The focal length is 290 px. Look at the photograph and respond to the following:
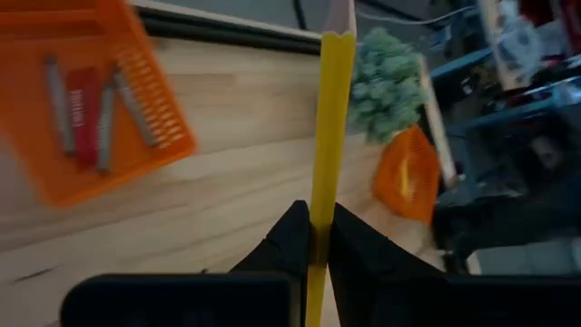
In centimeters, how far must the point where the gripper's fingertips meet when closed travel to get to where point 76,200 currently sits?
17.7

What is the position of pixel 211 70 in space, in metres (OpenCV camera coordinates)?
(-0.096, -0.114, 0.347)

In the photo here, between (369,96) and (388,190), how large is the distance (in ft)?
0.621

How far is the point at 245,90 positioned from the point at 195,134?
95 mm

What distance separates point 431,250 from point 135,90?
24.13 inches

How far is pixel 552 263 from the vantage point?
13.674 feet

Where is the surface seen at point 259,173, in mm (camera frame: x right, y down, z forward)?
(-41, 8, 366)

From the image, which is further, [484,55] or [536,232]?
[484,55]

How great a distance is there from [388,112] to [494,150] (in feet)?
9.349

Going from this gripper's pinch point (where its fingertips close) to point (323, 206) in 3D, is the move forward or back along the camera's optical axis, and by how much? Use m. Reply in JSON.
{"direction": "back", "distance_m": 0.026}

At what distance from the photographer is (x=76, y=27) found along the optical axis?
0.250 m

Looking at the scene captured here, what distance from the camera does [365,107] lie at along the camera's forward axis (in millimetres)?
375

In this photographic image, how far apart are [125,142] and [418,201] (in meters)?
0.481

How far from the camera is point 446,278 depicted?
0.036 metres

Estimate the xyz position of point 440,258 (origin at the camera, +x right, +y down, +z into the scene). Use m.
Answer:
(0.324, 0.201, 0.638)

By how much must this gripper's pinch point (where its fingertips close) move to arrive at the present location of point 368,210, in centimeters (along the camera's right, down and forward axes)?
(11.8, 5.5, 38.8)

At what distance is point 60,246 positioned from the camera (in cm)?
22.9

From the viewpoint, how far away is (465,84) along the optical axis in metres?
2.922

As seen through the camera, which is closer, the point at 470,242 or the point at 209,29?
the point at 209,29

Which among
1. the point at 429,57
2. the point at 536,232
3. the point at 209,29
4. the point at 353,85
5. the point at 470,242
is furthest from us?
the point at 429,57

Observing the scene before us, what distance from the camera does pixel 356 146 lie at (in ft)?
1.671

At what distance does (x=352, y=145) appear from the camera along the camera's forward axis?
50.4 cm

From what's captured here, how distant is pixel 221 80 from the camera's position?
0.355m

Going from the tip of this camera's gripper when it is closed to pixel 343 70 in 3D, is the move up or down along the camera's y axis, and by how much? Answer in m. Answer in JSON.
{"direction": "up", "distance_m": 0.041}

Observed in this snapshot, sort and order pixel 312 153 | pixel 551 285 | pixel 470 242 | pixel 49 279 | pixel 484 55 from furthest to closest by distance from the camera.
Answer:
1. pixel 484 55
2. pixel 470 242
3. pixel 312 153
4. pixel 49 279
5. pixel 551 285

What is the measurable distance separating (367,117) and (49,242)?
1.155ft

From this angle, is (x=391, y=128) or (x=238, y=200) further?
(x=391, y=128)
